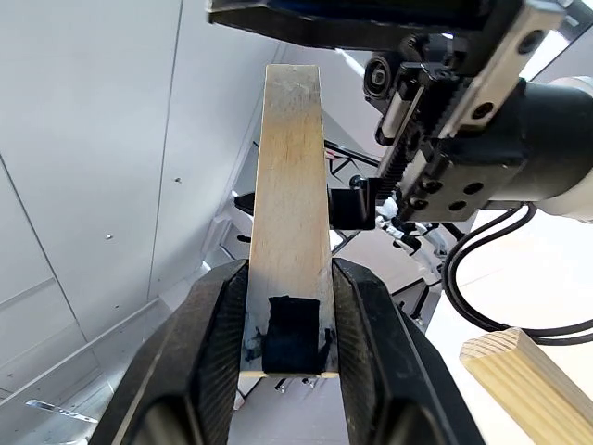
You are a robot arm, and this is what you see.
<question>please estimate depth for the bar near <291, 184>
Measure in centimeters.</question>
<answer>10.7 cm</answer>
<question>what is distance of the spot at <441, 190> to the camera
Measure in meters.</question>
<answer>0.105 m</answer>
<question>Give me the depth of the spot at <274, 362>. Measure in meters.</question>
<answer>0.078 m</answer>
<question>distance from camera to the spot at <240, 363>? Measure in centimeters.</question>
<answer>7.8 cm</answer>
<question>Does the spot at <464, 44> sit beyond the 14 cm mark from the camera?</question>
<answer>nope</answer>
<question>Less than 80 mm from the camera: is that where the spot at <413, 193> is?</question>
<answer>nope</answer>
